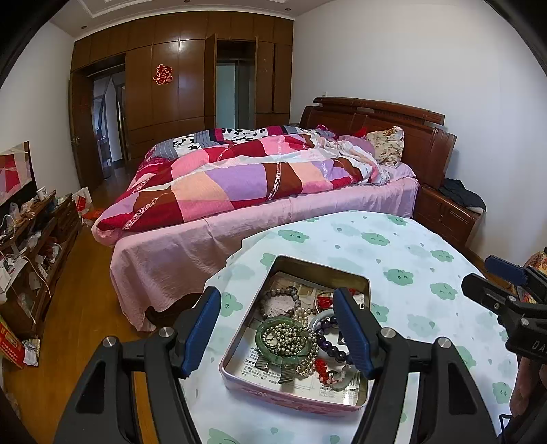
> Can you tell me which is farther away, the open tin near (239, 370) or the point at (193, 281)?
The point at (193, 281).
> The point at (377, 349) vs the table near (410, 259): is the first one nearer the camera? (Y/N)
Y.
> Distance of the point at (129, 98) from camera < 4000 millimetres? (Y/N)
Y.
> Which object lies further away from the lens, the point at (395, 219) or the point at (278, 63)?
The point at (278, 63).
> Where along the depth axis is the point at (290, 409), counting from the camera? A rough figure will do.
164 millimetres.
